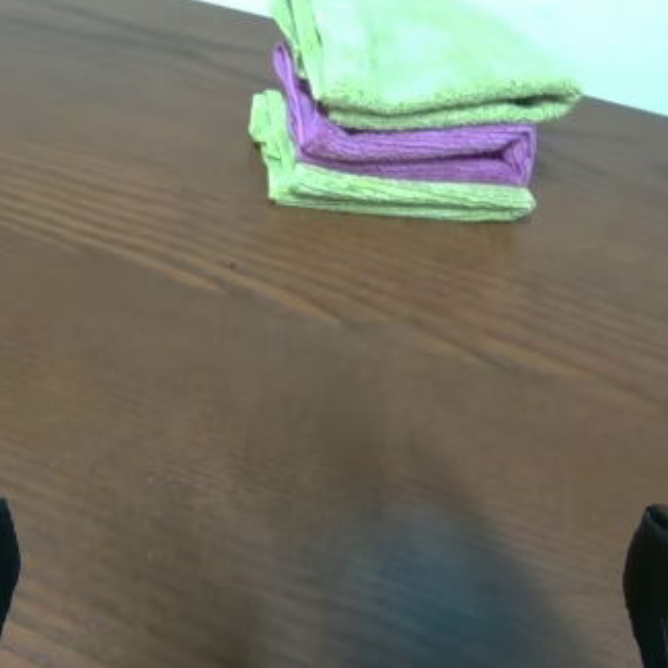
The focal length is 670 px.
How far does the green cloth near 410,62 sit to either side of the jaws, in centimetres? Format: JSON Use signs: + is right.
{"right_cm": 4.9}
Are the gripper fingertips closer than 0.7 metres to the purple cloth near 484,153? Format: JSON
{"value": true}
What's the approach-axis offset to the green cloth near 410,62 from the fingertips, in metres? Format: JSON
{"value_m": 0.299}
